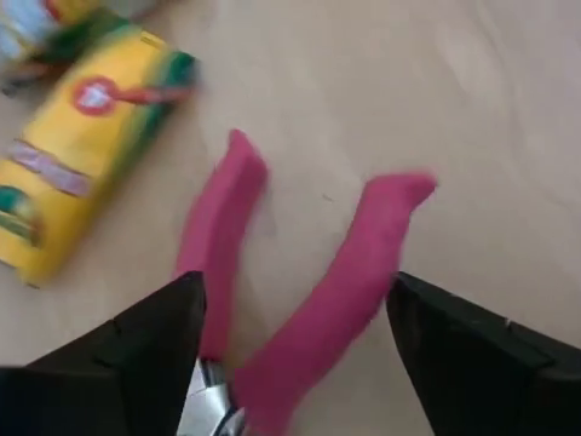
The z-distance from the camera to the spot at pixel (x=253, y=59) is one hundred thirty-three millimetres.
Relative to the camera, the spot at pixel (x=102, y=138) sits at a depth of one hundred fifteen millimetres.
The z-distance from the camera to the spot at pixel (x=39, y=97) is one hundred twenty-nine millimetres.
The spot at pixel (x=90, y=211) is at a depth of one hundred sixteen millimetres.
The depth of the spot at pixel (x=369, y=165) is one hundred twenty-four millimetres.
